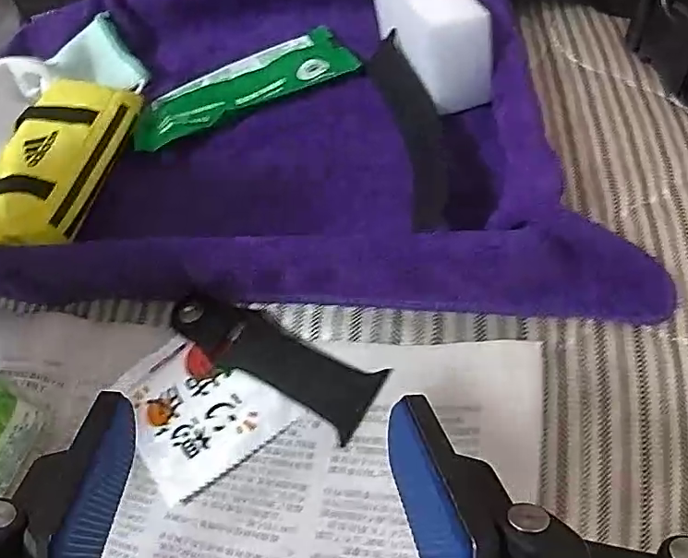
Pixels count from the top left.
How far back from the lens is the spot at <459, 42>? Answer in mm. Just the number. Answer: 228
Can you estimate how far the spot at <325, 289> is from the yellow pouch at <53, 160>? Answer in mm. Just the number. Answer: 154
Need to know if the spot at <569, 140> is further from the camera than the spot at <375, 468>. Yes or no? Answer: Yes
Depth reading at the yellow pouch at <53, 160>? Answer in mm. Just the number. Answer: 250
